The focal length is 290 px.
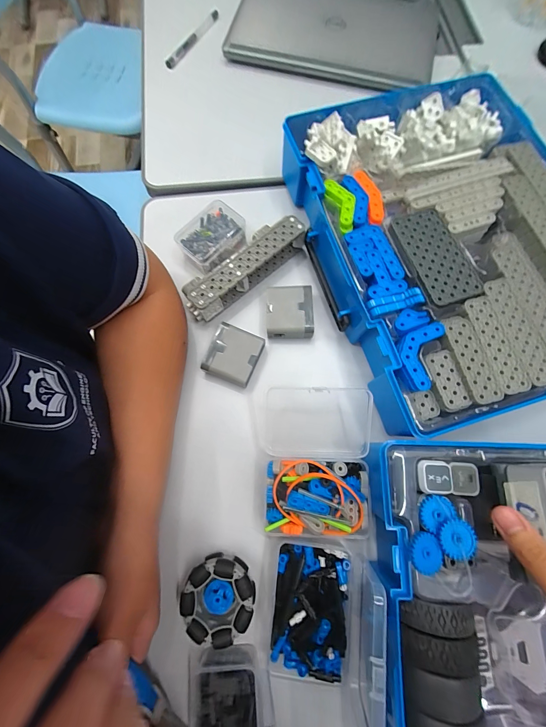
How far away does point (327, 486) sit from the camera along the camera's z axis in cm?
25.9

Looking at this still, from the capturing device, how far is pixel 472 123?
31.9cm

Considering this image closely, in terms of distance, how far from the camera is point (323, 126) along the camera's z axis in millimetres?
295

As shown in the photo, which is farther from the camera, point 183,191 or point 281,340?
point 183,191

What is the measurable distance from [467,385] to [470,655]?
188 millimetres

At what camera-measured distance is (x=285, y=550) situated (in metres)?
0.250

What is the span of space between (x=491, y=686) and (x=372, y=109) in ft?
1.827

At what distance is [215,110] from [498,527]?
0.955 meters

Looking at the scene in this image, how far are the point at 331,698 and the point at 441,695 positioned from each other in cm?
10.4

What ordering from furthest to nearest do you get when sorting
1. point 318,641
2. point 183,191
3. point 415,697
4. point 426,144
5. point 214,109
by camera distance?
point 214,109 → point 183,191 → point 426,144 → point 318,641 → point 415,697

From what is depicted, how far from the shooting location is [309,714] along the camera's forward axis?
0.243 m

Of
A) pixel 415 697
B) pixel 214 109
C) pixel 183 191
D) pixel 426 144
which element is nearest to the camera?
pixel 415 697

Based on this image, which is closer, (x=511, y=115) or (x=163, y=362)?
(x=163, y=362)

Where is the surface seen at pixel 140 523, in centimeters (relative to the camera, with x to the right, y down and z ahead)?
(-10.2, 12.3, 21.9)

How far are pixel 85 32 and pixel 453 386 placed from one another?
132.9 cm

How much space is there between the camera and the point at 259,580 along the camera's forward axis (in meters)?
0.268

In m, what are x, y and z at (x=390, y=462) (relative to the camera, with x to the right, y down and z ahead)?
(0.116, 0.098, 0.289)

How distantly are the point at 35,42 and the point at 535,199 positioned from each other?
1.926 meters

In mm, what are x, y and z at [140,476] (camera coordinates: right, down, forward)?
(-109, 92, 234)

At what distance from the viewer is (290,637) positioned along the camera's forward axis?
0.785ft

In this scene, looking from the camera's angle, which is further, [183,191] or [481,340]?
[183,191]

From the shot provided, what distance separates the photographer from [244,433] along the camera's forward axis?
1.002 ft

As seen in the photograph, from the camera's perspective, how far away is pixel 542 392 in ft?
0.794
